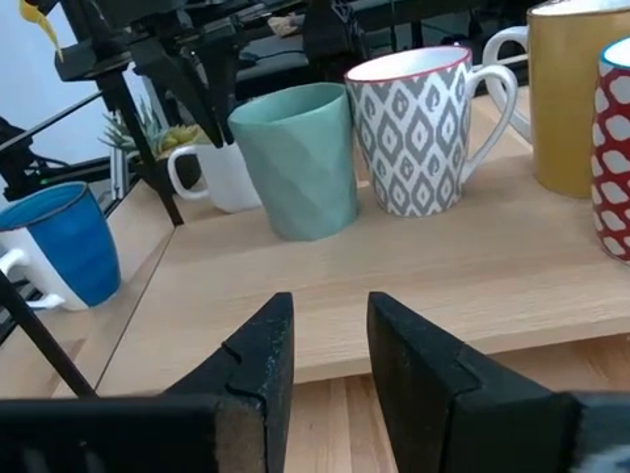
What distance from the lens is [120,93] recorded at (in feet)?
1.129

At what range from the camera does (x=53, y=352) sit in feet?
0.694

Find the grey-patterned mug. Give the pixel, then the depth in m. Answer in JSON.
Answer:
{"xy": [424, 132], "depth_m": 0.283}

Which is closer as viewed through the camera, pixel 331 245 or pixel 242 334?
pixel 242 334

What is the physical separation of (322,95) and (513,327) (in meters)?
0.215

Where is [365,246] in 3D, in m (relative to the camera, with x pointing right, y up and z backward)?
(0.036, -0.007, -0.309)

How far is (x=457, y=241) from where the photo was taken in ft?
0.953

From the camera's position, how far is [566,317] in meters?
0.217

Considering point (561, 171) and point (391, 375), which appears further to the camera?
point (561, 171)

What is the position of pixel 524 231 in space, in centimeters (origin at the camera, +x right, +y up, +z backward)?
(13.7, 0.3, -28.5)

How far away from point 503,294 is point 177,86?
252mm

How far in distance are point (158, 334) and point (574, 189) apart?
297mm

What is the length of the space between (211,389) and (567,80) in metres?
0.284

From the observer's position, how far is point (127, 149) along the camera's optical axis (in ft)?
2.066

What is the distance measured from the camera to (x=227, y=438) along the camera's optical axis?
0.037 metres

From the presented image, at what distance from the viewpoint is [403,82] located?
0.264 metres

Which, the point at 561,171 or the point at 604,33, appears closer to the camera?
the point at 604,33

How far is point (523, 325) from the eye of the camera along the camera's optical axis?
0.719 feet
